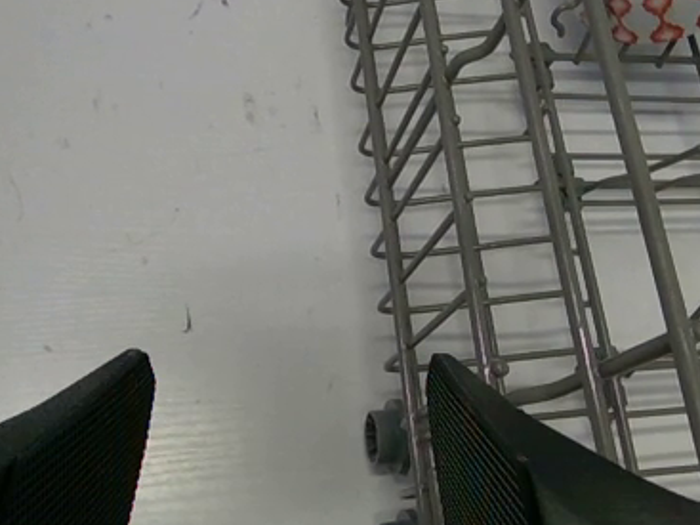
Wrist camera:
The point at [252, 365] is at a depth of 14.9 inches.
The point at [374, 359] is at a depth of 15.4 inches.
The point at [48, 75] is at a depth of 16.4 inches.
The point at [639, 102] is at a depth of 18.9 inches.
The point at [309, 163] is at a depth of 16.9 inches.
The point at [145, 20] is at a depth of 17.5 inches.
